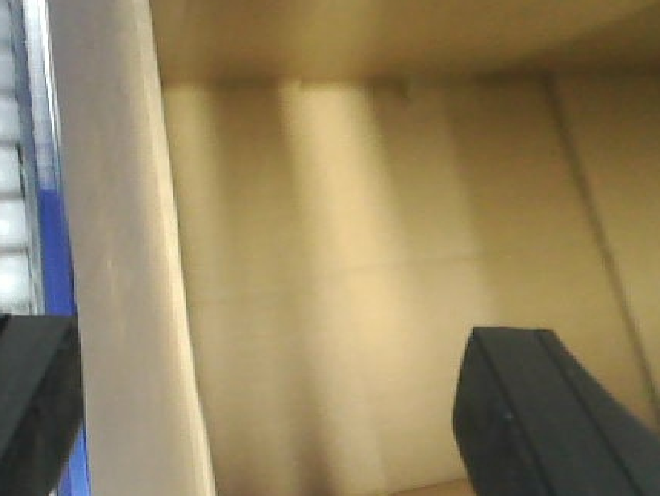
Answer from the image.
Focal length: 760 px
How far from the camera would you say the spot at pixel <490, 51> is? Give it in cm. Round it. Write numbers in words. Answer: Forty-six centimetres.
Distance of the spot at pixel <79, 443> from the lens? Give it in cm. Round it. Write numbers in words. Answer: Thirty-five centimetres.
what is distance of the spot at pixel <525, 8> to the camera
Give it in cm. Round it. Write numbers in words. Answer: Forty-two centimetres.
